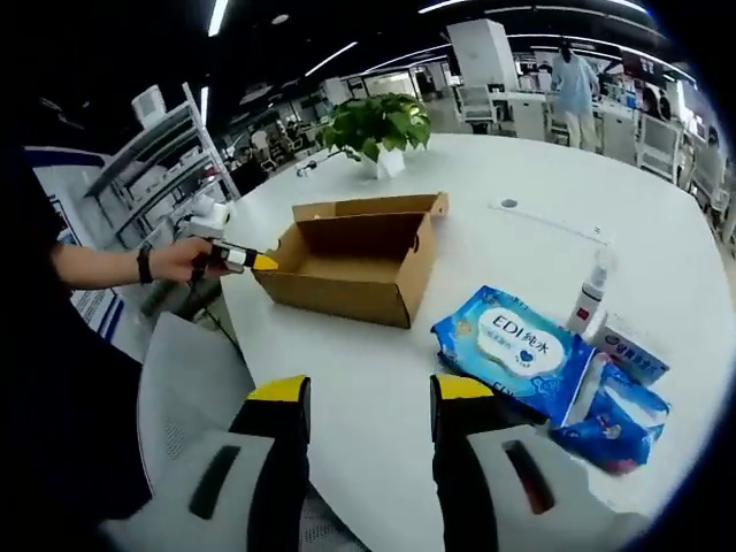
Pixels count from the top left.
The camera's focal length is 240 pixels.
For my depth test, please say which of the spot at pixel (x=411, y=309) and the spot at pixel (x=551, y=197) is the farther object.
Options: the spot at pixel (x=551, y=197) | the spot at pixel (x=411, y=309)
the spot at pixel (x=551, y=197)
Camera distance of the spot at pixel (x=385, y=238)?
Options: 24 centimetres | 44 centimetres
44 centimetres
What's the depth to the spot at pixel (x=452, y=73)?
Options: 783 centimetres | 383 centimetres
383 centimetres
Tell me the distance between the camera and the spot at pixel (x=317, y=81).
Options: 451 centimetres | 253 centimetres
451 centimetres
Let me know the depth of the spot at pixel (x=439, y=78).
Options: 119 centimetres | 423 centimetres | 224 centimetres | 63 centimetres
423 centimetres
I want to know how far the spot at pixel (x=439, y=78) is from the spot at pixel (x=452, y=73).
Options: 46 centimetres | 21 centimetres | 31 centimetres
46 centimetres
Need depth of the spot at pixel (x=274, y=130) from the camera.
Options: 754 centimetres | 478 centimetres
478 centimetres
